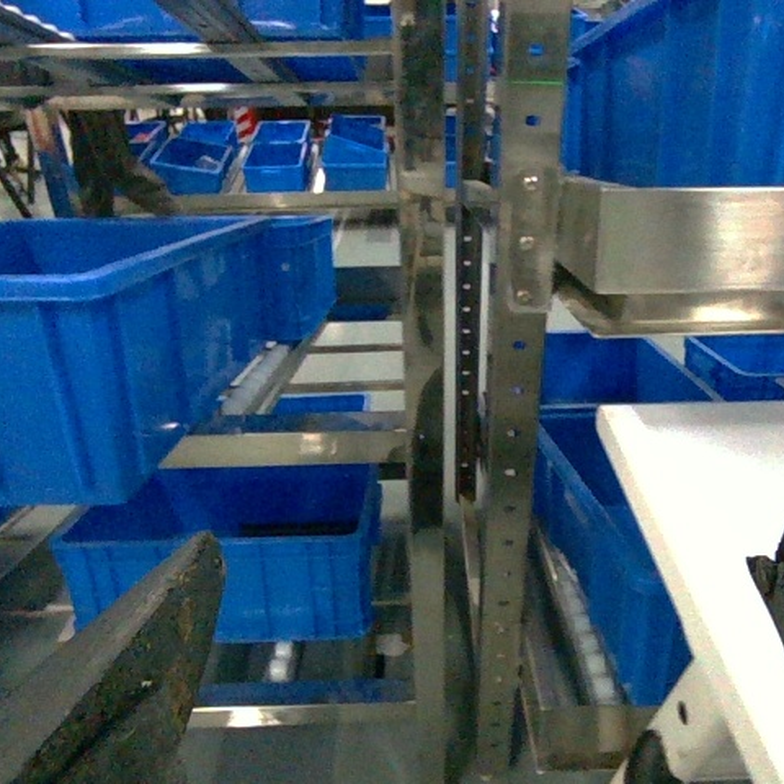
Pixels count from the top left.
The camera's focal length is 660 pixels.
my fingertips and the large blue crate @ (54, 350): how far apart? Roughly 433 millimetres.
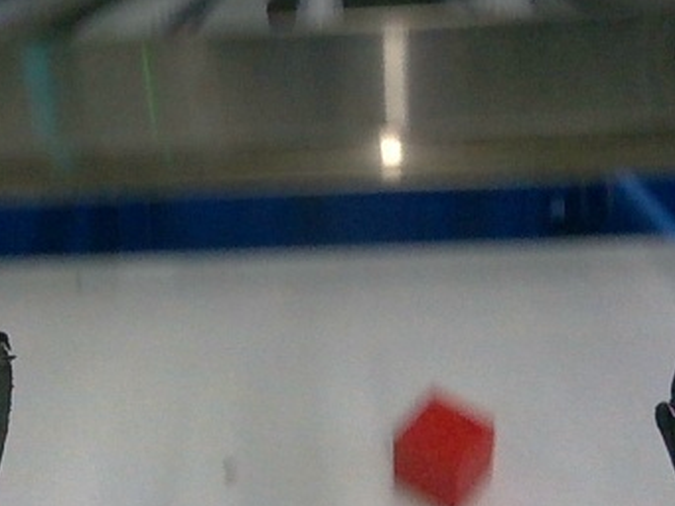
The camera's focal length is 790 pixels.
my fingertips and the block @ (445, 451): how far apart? Roughly 278 millimetres.
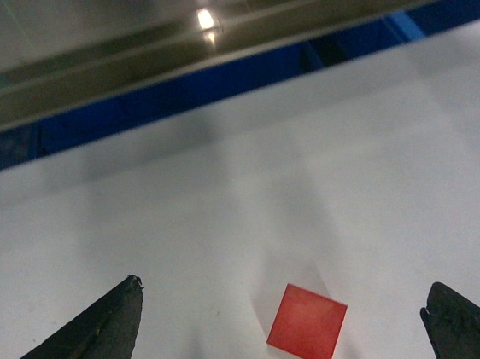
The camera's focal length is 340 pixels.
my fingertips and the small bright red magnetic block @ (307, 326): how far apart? Roughly 94 millimetres.
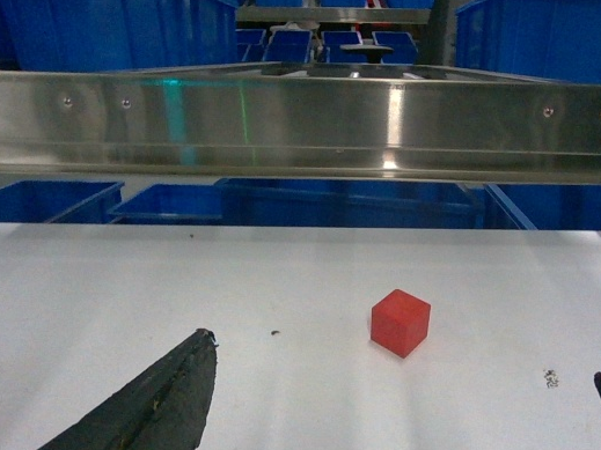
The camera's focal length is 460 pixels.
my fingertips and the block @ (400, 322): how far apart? Roughly 261 millimetres.
